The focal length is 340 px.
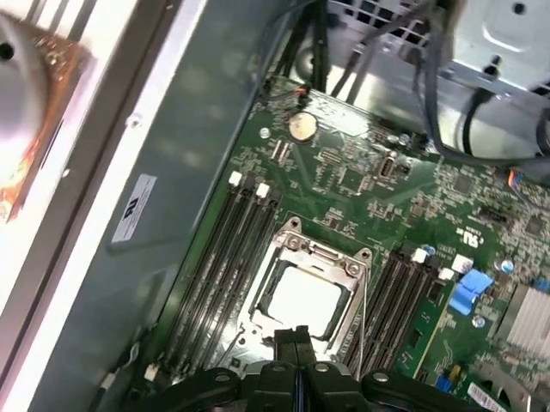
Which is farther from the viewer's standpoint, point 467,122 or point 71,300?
point 467,122

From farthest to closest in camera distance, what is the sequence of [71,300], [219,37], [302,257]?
[302,257] → [219,37] → [71,300]

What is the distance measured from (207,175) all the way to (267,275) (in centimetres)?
8.2

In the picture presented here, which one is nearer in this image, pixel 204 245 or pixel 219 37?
pixel 219 37

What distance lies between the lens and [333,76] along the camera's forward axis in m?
0.27

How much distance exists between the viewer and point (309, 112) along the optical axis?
0.816 ft

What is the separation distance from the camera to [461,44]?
165mm

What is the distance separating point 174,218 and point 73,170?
0.10 m

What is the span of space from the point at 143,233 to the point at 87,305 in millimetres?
39

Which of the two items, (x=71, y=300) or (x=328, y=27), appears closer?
(x=71, y=300)

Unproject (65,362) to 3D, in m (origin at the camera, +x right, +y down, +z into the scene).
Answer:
(-0.086, 0.064, 0.140)

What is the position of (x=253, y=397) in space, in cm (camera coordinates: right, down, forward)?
(-0.5, 5.1, 9.2)

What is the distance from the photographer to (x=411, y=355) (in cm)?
22.2

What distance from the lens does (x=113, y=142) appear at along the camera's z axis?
0.330 feet

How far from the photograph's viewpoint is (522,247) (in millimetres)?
241

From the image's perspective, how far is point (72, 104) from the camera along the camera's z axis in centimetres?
27.8

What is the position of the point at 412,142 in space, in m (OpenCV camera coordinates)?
(0.101, -0.049, 0.245)

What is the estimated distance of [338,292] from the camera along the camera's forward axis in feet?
0.78

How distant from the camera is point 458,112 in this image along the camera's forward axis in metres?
0.26

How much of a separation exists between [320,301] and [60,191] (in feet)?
0.59

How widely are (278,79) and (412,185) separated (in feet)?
0.41

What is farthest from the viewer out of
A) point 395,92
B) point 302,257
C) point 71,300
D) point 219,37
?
point 395,92

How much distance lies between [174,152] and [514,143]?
9.84 inches
